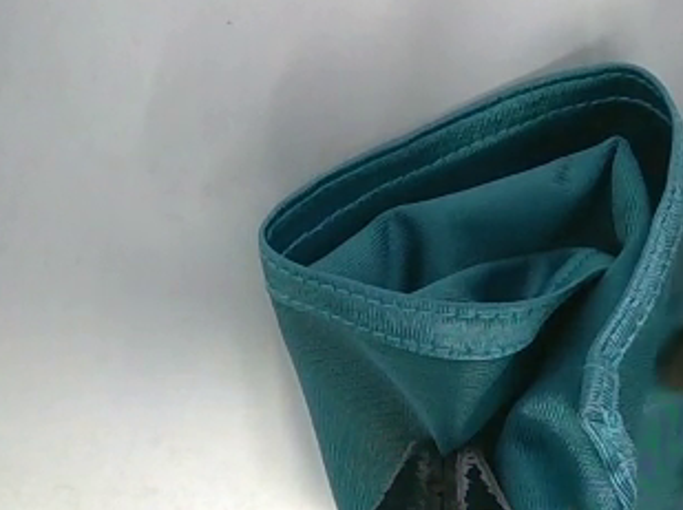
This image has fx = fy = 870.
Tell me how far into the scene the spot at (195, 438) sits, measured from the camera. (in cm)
16.5 cm

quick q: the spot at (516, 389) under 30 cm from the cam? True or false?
true

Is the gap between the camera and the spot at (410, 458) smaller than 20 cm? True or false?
true

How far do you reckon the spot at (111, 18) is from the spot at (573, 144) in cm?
8.0 cm

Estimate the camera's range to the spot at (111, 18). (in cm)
13.9 cm

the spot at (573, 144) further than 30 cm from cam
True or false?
false

